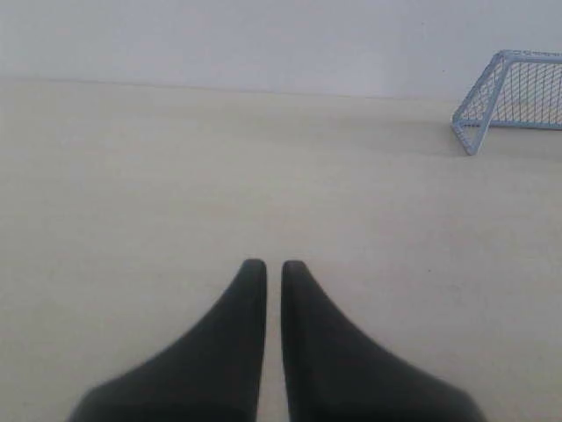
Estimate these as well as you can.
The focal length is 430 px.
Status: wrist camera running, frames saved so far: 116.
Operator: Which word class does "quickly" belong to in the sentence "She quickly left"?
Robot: Adverb
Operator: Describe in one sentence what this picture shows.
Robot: A two-fingered gripper points out over a pale, mostly empty surface, with a small blue-grey netted goal near the top right corner.
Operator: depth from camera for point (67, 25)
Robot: 64.5 centimetres.
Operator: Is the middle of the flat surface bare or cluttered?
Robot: The middle of the surface is bare.
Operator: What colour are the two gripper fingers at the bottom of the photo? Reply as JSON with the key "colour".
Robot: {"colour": "black"}
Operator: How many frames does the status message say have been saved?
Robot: It says 116 frames have been saved.
